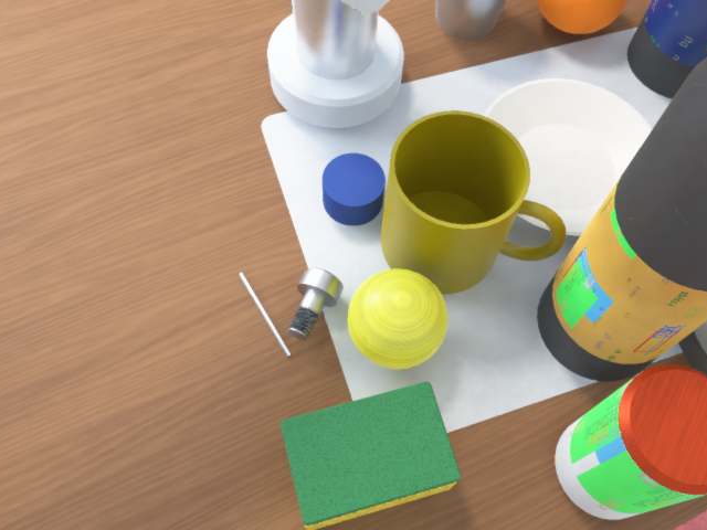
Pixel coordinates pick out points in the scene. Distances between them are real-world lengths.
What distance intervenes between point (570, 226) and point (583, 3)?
19.8 cm

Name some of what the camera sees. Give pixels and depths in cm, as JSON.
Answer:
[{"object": "sponge", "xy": [369, 455], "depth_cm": 41.3}, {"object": "can", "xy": [653, 444], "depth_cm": 33.8}]

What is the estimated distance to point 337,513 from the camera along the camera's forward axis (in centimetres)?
39.8

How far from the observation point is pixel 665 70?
22.40 inches

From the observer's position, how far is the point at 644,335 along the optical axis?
0.396 metres

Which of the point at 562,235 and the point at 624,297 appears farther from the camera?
the point at 562,235

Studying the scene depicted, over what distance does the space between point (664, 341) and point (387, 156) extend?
10.08 inches

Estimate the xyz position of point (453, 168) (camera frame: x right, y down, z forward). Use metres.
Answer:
(0.074, -0.072, 0.508)

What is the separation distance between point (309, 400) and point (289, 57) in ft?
0.893

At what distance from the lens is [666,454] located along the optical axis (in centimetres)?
33.6

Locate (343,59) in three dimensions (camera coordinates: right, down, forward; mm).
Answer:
(-8, -157, 524)

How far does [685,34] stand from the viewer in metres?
0.534

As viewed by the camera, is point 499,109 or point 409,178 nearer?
point 409,178

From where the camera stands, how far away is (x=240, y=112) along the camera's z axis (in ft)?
1.878

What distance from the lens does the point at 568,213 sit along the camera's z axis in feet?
1.734

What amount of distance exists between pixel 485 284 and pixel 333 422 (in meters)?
0.162

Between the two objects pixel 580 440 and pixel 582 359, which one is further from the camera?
pixel 582 359

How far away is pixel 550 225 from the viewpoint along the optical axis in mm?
441
